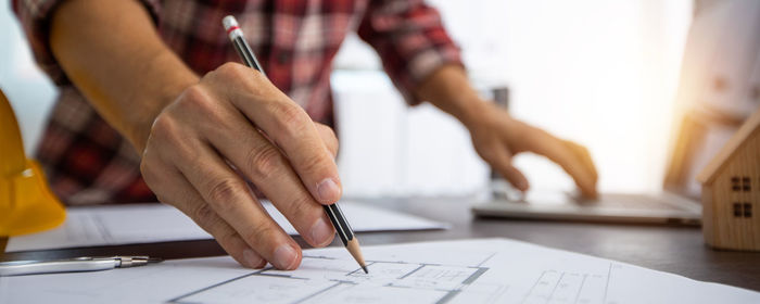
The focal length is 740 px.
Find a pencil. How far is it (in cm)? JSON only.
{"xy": [328, 209], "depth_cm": 50.4}
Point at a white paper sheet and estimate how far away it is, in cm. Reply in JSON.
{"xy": [185, 227], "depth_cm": 65.2}
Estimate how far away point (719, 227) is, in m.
0.57
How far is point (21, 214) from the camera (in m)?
0.62
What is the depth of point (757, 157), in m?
0.56
